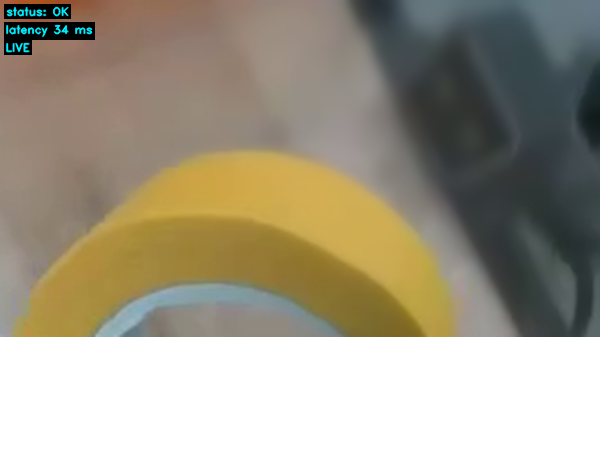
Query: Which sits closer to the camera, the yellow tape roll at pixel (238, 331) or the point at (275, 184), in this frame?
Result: The point at (275, 184)
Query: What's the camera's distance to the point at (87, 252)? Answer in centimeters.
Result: Approximately 9.5 centimetres
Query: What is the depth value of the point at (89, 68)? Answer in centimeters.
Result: Approximately 25.2 centimetres
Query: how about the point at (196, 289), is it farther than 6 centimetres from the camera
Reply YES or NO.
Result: YES
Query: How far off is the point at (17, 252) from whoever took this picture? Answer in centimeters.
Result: Approximately 22.8 centimetres
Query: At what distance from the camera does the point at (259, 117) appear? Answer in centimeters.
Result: Approximately 26.1 centimetres
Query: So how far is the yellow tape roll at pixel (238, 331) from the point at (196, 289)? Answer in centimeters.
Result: Approximately 14.6 centimetres
